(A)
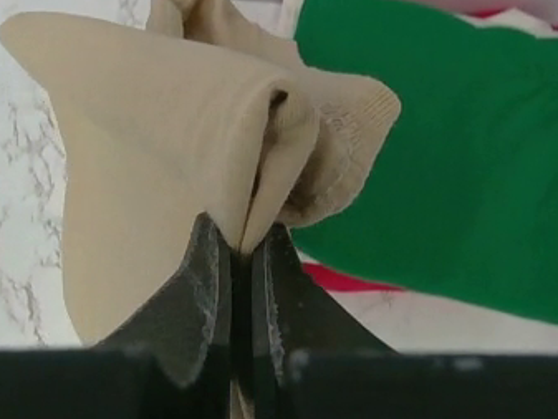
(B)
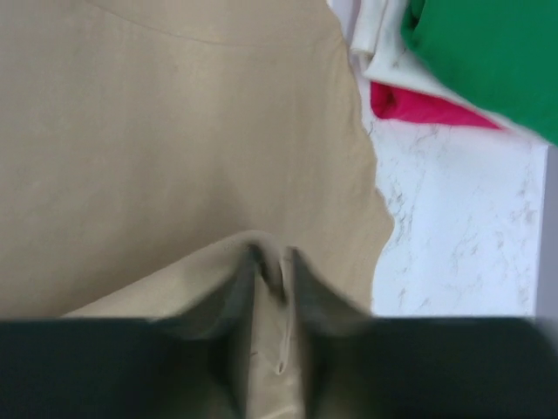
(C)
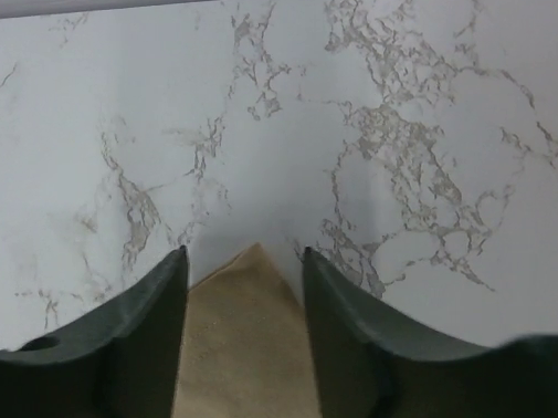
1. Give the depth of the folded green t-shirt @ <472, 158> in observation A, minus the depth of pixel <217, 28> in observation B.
20.2 cm.
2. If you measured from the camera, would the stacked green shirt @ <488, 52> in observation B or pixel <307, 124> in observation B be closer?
The stacked green shirt @ <488, 52> in observation B.
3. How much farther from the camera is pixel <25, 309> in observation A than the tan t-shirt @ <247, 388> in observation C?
32.3 cm.
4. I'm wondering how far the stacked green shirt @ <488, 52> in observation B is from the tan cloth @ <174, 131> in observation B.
20.7 cm.
